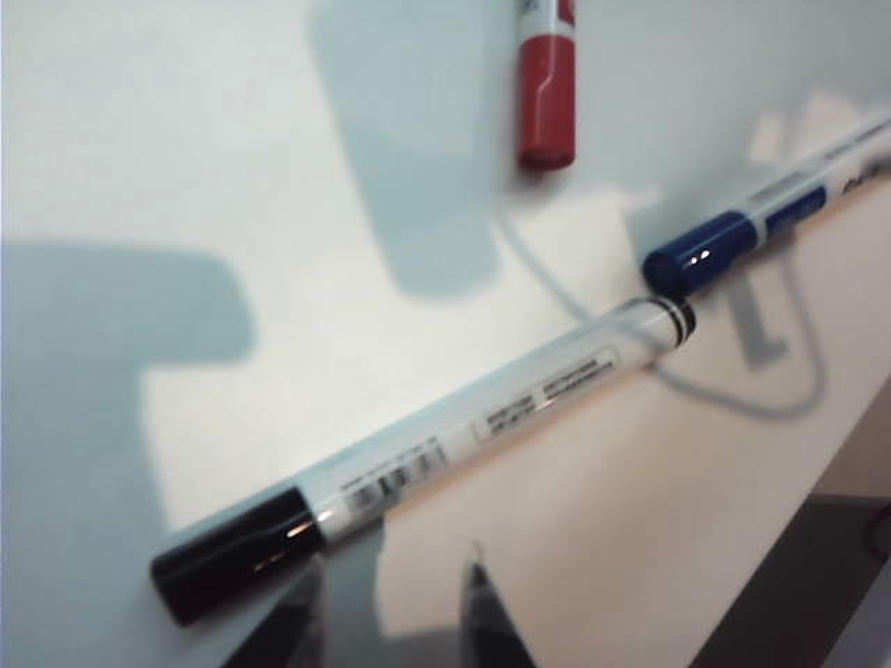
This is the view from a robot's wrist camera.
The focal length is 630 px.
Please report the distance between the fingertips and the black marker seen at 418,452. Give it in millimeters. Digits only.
47
